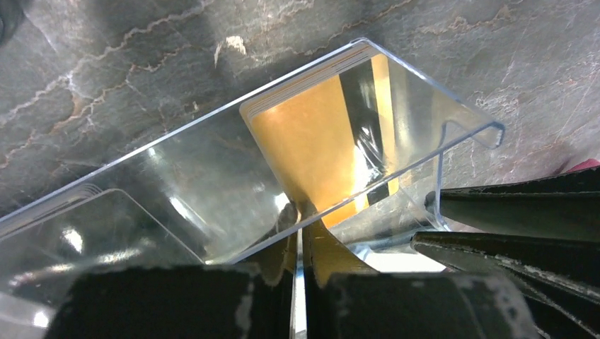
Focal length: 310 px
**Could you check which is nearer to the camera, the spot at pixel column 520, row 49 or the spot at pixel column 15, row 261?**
the spot at pixel column 15, row 261

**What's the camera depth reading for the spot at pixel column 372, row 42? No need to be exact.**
12 centimeters

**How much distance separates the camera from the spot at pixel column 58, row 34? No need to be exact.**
8 centimeters

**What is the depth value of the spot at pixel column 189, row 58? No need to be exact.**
10 centimeters

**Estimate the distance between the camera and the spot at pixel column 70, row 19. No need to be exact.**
8 centimeters

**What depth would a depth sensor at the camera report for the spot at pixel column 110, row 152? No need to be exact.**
11 centimeters

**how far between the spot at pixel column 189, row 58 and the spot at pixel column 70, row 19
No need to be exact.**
3 centimeters

